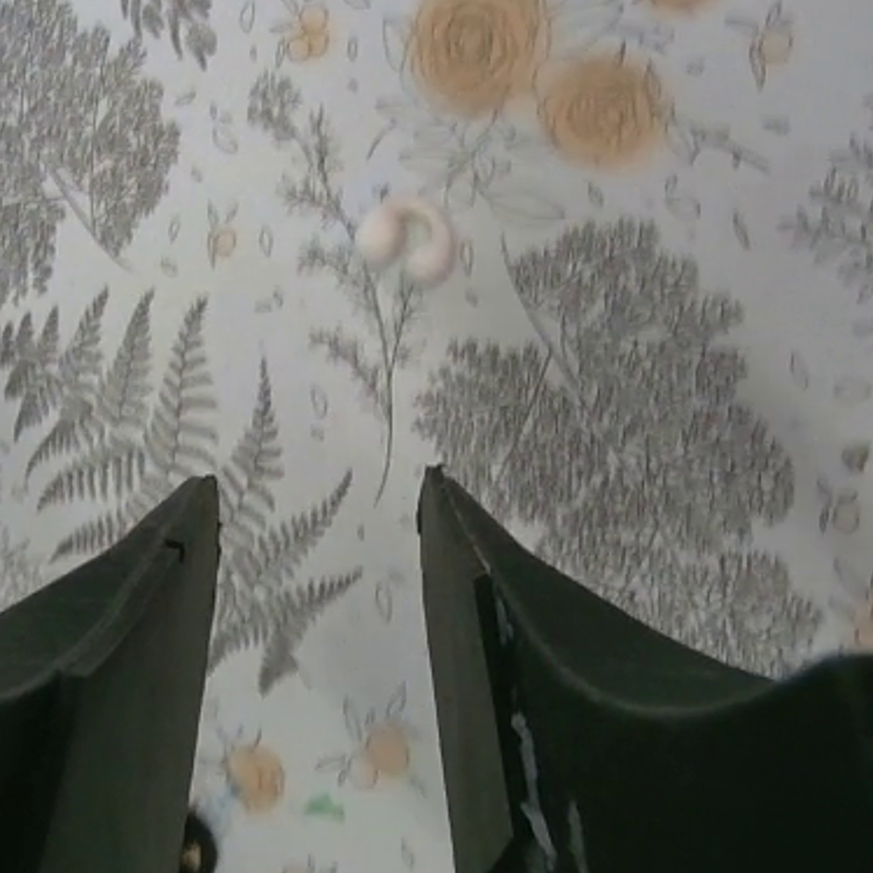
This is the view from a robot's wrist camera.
the white earbud lateral side relative to the gripper: Right
forward gap from the jaw tips along the tool axis to the white earbud: 12 cm
